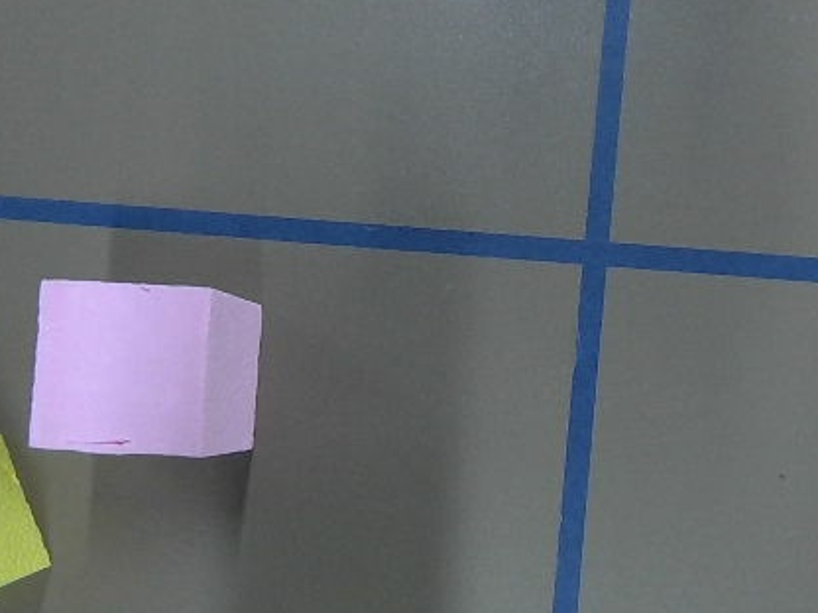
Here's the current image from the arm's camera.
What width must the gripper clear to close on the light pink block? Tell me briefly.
Probably around 8.1 centimetres.
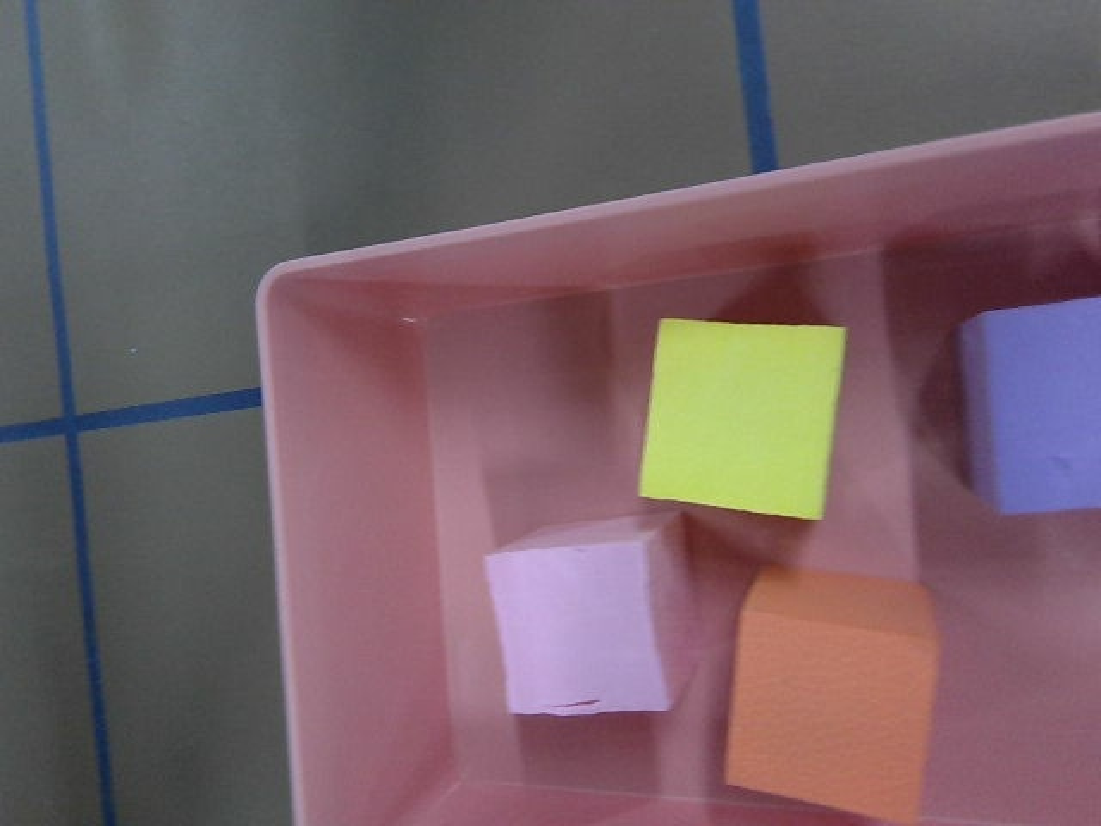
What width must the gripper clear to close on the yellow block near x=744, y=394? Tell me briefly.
Probably around 6.0 centimetres.
